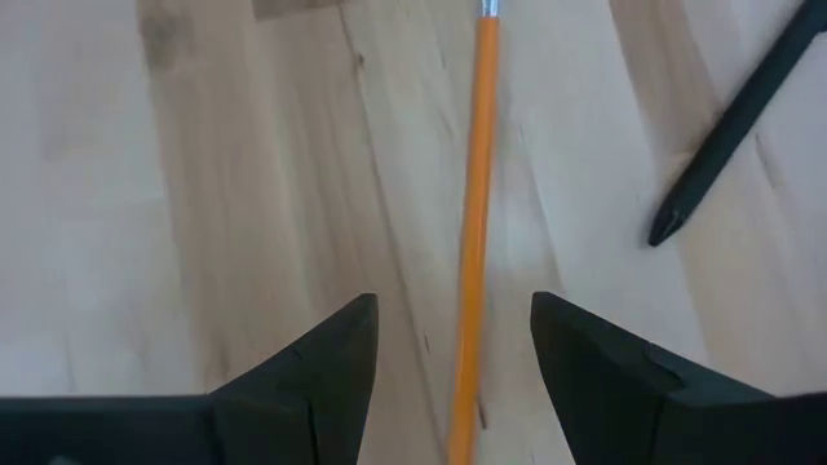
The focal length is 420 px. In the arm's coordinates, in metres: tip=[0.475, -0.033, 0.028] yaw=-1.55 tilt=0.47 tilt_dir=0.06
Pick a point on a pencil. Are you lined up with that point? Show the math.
Pencil: at (474, 233)
Where the gripper would land: (447, 299)
Error right in the image ≈ 0.009 m
Error up in the image ≈ 0.024 m
Image right, in the arm's axes = (cos(yaw), sin(yaw)) = (cos(-1.55), sin(-1.55)) = (0.021, -1.000)
Image up, in the arm's axes = (-sin(yaw), cos(yaw)) = (1.000, 0.021)
Move = error right * image right + error up * image up = 0.009 * (0.021, -1.000) + 0.024 * (1.000, 0.021) = (0.024, -0.008) m
Target = tip + move = (0.475, -0.033) + (0.024, -0.008) = (0.499, -0.041) m
Length of the move = sqrt(0.024^2 + (-0.008)^2) = 0.025 m
Lined up (within 0.02 m)? 0.025 >= 0.02, so no
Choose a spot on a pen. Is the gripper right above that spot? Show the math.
Pen: at (741, 110)
Where the gripper would land: (447, 299)
Error right in the image ≈ 0.103 m
Error up in the image ≈ 0.067 m
Image right, in the arm's axes = (cos(yaw), sin(yaw)) = (cos(-1.55), sin(-1.55)) = (0.021, -1.000)
Image up, in the arm's axes = (-sin(yaw), cos(yaw)) = (1.000, 0.021)
Move = error right * image right + error up * image up = 0.103 * (0.021, -1.000) + 0.067 * (1.000, 0.021) = (0.069, -0.102) m
Target = tip + move = (0.475, -0.033) + (0.069, -0.102) = (0.544, -0.135) m
Length of the move = sqrt(0.069^2 + (-0.102)^2) = 0.123 m
Lined up (within 0.02 m)? 0.123 >= 0.02, so no
